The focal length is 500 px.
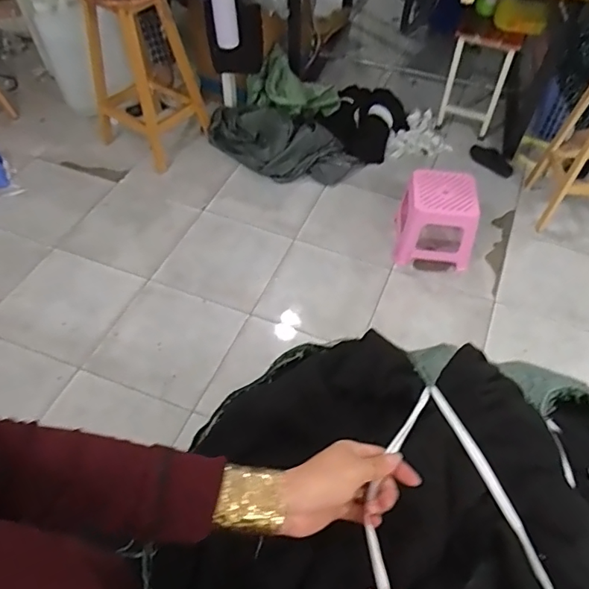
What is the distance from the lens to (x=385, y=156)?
7.292ft

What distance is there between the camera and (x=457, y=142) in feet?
7.561

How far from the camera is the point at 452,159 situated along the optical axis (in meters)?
2.220

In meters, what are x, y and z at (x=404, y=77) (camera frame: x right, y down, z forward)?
(0.581, -1.117, 2.619)

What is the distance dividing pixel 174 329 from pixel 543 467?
1.406m

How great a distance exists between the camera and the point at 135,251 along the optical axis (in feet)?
6.334

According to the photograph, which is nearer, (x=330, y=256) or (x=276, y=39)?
(x=330, y=256)

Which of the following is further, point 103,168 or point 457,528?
point 103,168

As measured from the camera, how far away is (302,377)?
1.620 feet

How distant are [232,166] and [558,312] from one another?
4.766ft

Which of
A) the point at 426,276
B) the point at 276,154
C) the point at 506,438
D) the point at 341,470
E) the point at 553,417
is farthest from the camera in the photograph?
the point at 276,154

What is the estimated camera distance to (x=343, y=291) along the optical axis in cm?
182.6

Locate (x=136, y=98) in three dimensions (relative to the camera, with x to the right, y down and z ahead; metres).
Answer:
(-0.674, -0.847, 2.298)

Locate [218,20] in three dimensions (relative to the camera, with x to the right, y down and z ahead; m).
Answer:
(-0.252, -0.946, 1.828)

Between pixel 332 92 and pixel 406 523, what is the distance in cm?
215.8

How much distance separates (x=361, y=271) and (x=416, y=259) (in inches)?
8.26

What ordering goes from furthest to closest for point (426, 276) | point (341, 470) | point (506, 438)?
point (426, 276)
point (506, 438)
point (341, 470)

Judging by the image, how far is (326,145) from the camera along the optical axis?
83.97 inches

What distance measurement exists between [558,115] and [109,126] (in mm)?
1987

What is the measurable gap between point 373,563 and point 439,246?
5.249 feet

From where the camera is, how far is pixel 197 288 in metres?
1.904

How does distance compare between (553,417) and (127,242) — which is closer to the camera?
(553,417)

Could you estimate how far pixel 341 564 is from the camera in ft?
1.301
